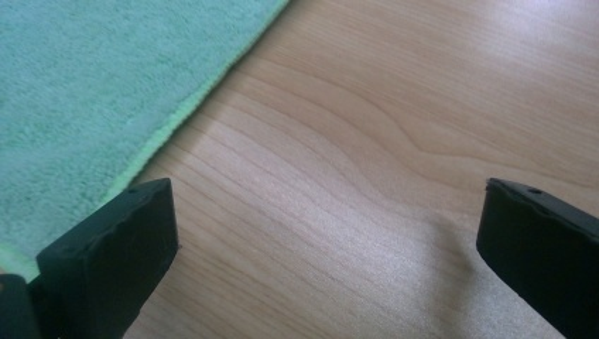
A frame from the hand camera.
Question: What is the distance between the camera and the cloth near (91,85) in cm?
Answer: Looks like 14.3 centimetres.

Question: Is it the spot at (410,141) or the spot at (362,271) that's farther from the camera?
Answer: That would be the spot at (410,141).

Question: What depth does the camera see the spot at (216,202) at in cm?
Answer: 11.5 centimetres, roughly.

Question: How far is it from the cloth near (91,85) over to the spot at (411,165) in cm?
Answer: About 14.8 centimetres.

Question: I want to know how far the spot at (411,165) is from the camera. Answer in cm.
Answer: It's about 11.8 centimetres away.

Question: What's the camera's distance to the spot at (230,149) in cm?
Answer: The spot at (230,149) sits about 12.5 centimetres away.

